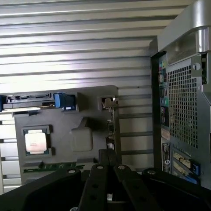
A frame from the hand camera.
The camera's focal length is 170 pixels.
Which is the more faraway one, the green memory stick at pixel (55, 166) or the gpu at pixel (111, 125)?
the green memory stick
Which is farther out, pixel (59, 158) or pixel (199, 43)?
pixel (59, 158)
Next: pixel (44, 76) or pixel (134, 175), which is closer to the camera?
pixel (134, 175)
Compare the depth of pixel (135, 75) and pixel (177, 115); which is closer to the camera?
pixel (177, 115)
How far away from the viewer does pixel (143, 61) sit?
approx. 36.7 cm
